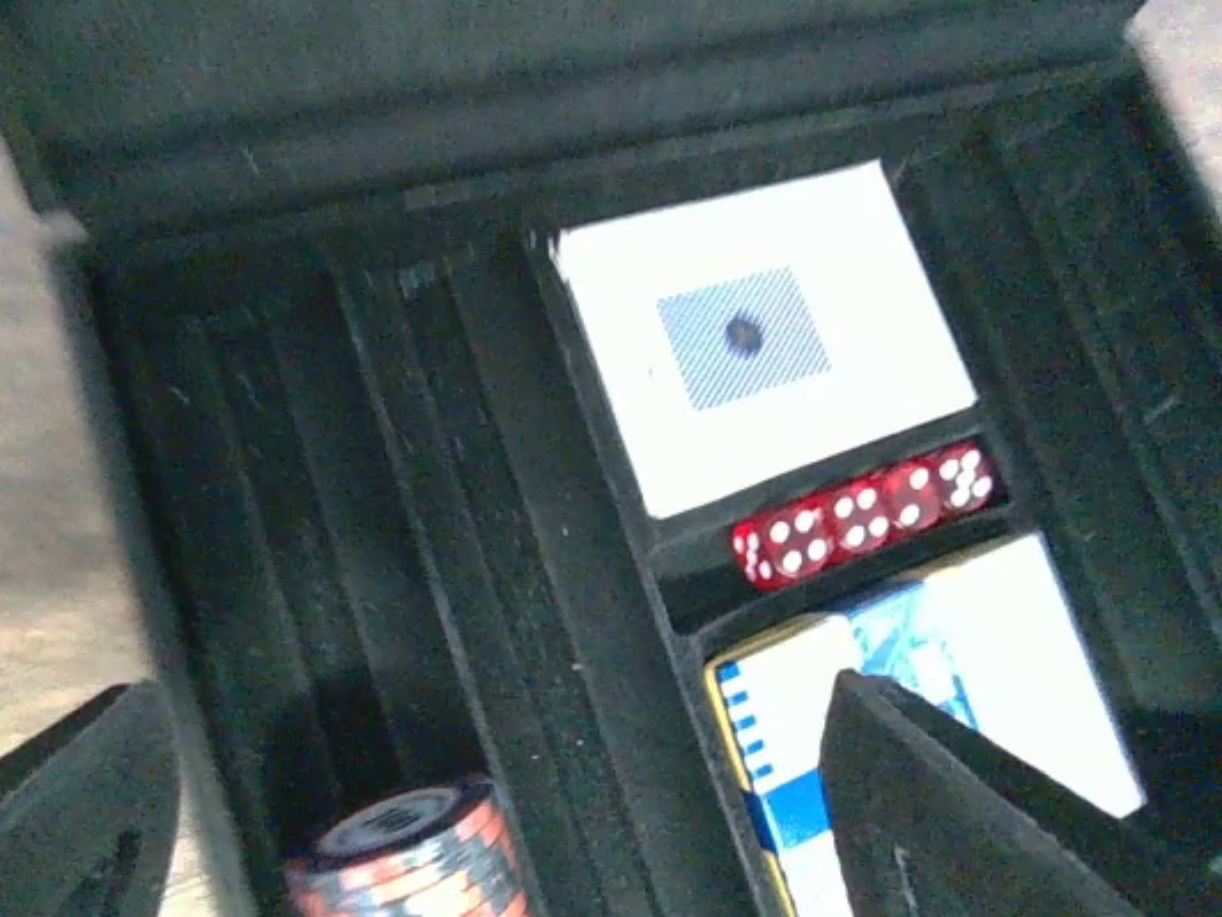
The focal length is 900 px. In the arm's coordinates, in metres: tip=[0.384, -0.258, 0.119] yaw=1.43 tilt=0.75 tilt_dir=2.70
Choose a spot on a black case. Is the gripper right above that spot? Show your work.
Black case: pixel (315, 86)
Where the gripper would land: (381, 699)
Offset right in the picture ≈ -0.020 m
Offset up in the picture ≈ 0.115 m
Picture right, in the arm's axes = (cos(yaw), sin(yaw)) = (cos(1.43), sin(1.43)) = (0.140, 0.990)
Picture up, in the arm's axes = (-sin(yaw), cos(yaw)) = (-0.990, 0.140)
Move = offset right * picture right + offset up * picture up = -0.020 * (0.140, 0.990) + 0.115 * (-0.990, 0.140) = (-0.117, -0.004) m
Goal = tip + move = (0.384, -0.258) + (-0.117, -0.004) = (0.267, -0.262) m
Length of the move = sqrt((-0.117)^2 + (-0.004)^2) = 0.117 m
Lined up (within 0.02 m)? 0.117 >= 0.02, so no
